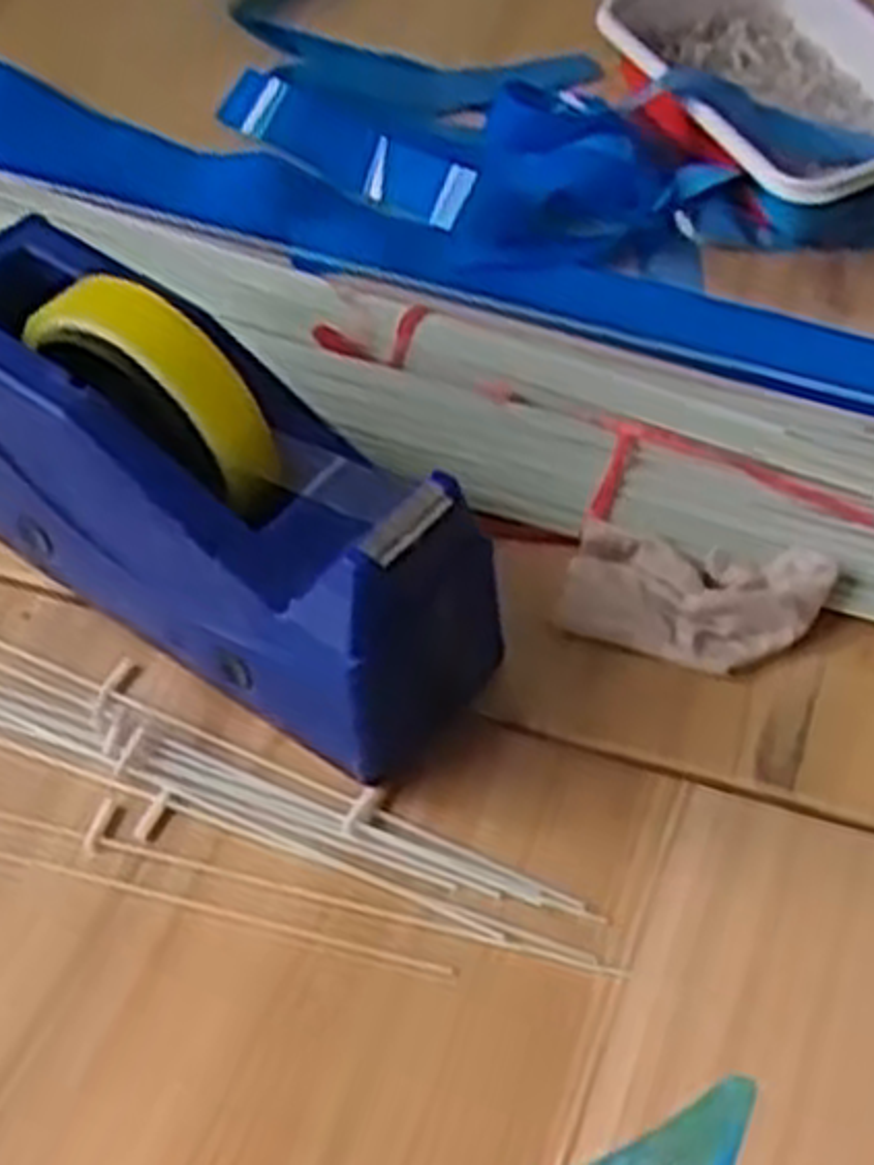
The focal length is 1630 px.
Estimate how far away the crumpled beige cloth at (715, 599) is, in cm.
56.7
